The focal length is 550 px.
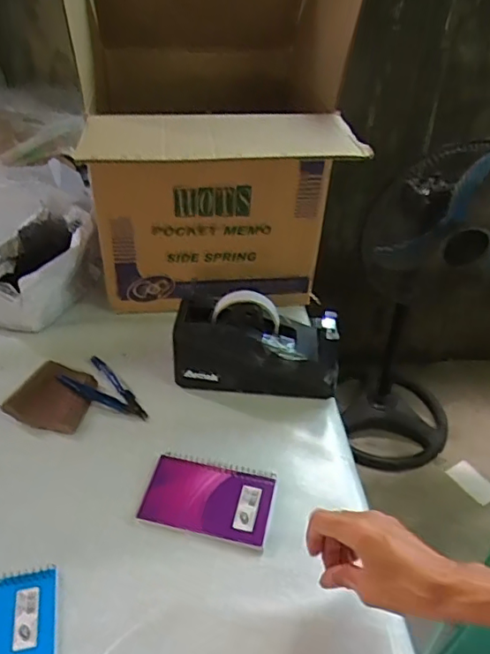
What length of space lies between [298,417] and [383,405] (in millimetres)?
1143

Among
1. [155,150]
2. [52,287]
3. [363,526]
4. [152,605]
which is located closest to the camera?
[363,526]

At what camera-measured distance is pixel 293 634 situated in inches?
18.92

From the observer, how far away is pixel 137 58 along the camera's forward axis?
3.028 ft

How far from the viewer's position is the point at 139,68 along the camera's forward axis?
935 mm

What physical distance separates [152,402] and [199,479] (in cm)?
13.4

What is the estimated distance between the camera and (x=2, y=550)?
1.731 feet

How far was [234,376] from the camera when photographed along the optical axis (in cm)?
68.3

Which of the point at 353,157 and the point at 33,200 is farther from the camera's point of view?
the point at 33,200

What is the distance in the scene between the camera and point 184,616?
1.602 ft

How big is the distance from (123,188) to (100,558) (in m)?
0.428

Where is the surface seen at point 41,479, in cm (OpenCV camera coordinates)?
(-21.9, 16.4, 59.2)

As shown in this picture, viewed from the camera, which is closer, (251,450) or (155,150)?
(155,150)

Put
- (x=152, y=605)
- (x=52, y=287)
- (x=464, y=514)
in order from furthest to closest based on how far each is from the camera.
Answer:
(x=464, y=514)
(x=52, y=287)
(x=152, y=605)

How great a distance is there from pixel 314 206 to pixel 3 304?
1.445ft

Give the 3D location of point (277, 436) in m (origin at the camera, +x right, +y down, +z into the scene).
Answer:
(0.038, 0.128, 0.652)

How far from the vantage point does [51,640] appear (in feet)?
1.534

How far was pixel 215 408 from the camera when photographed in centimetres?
67.5

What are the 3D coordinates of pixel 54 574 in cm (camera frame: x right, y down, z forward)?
(-17.6, 22.8, 51.1)

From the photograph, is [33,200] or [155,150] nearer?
[155,150]

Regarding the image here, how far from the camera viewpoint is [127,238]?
29.26 inches

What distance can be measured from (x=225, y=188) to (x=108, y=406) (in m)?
0.312

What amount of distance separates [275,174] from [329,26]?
246mm
